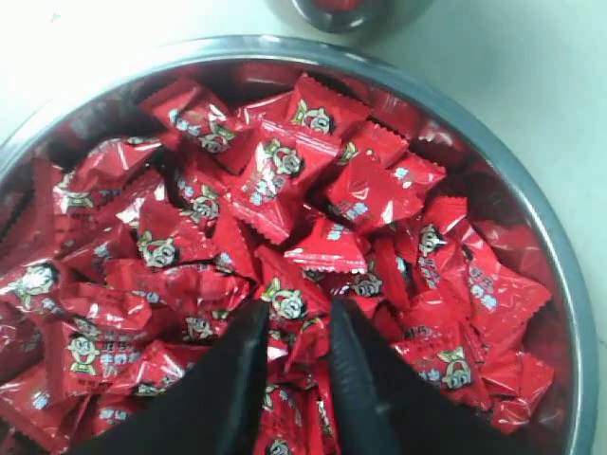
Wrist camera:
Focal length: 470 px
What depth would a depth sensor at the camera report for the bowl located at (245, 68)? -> 167 mm
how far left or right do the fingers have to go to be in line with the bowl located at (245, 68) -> 19 mm left
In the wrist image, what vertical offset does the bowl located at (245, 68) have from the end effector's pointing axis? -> 60 mm up
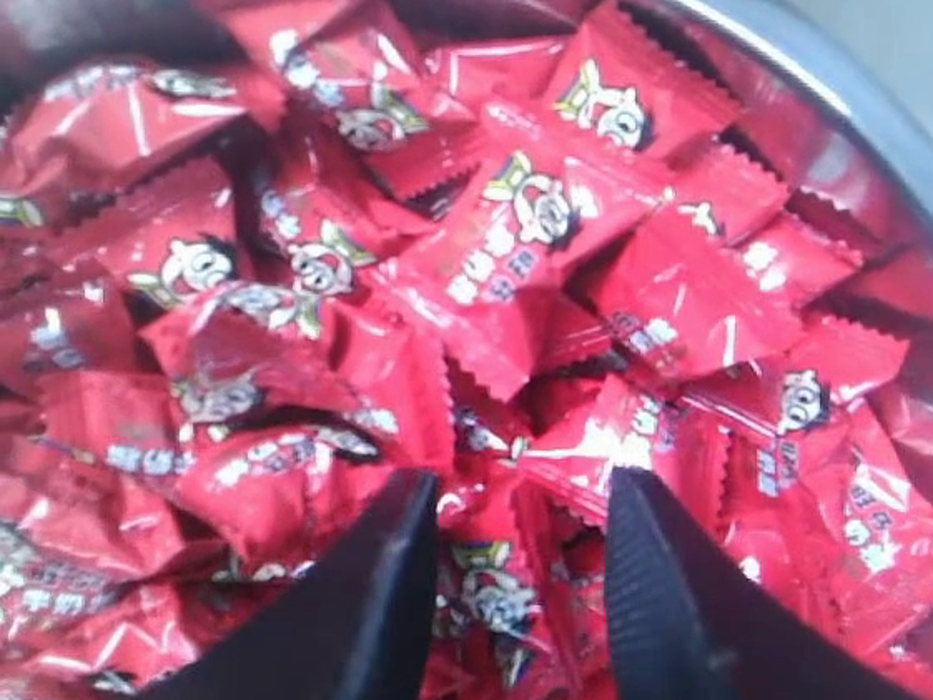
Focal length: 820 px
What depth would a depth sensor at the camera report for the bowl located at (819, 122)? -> 126 mm
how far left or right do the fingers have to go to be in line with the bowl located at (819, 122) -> 45 mm right
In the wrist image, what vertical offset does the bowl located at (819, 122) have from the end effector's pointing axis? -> 54 mm up
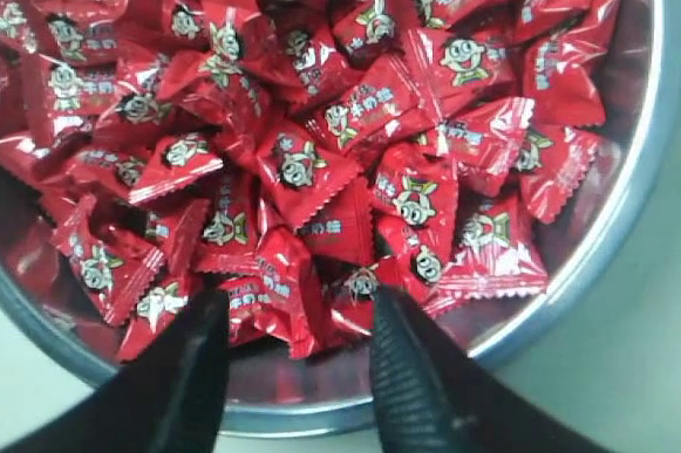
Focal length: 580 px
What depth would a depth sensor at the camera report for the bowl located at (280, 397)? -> 163 mm
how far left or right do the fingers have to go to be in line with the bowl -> 6 mm left
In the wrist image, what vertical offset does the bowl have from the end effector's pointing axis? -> 45 mm down
